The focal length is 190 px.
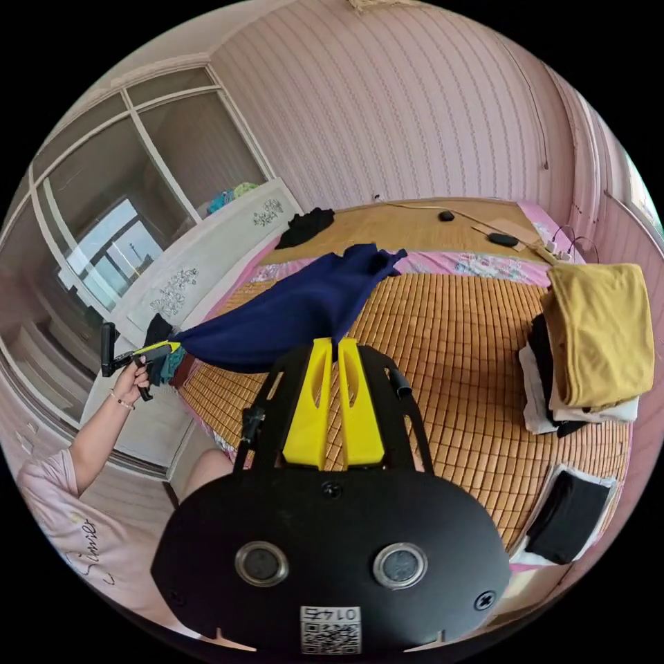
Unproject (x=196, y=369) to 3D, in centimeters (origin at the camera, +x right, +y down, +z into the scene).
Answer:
(-81.3, 16.9, 97.1)

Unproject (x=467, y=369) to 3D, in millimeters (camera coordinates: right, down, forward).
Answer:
(380, 84, 474)

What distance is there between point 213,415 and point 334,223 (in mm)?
1712

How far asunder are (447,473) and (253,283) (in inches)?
60.37

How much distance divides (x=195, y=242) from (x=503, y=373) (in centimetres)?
196.4

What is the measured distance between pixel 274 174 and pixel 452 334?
8.027ft

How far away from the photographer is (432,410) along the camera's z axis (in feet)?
1.475

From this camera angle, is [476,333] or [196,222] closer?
[476,333]

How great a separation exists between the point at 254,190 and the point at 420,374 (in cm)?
214.5

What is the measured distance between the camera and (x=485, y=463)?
315 millimetres

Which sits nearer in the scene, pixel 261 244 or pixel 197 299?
pixel 197 299

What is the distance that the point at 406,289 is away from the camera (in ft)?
2.472

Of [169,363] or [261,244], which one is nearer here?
[169,363]

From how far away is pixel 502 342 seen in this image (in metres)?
0.470

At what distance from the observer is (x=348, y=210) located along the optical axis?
1.691m

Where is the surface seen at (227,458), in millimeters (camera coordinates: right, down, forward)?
(-404, 448, 589)

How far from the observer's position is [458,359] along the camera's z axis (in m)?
0.503

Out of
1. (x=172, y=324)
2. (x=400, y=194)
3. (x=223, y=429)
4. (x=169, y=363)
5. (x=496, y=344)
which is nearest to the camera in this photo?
(x=496, y=344)

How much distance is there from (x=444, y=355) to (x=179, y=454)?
7.529ft

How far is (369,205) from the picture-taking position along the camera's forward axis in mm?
1617

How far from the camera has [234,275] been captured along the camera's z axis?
151.0cm

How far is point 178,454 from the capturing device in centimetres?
134.1

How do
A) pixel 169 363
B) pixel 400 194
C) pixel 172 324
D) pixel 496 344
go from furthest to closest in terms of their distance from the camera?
1. pixel 400 194
2. pixel 172 324
3. pixel 169 363
4. pixel 496 344
